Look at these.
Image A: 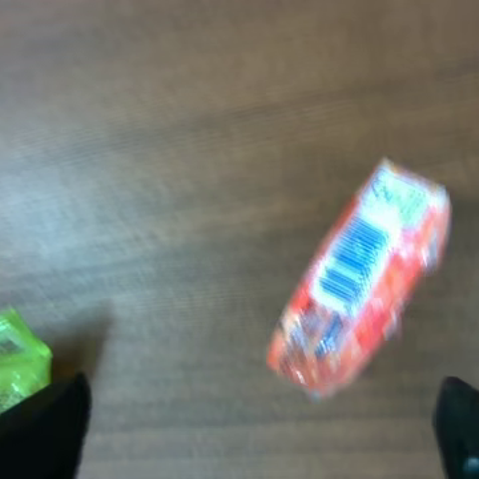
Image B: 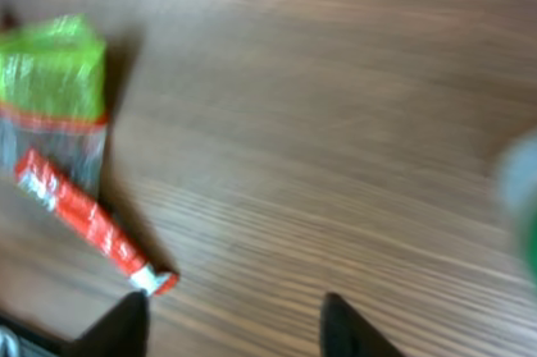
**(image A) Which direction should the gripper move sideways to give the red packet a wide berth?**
left

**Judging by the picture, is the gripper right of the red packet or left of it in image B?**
right

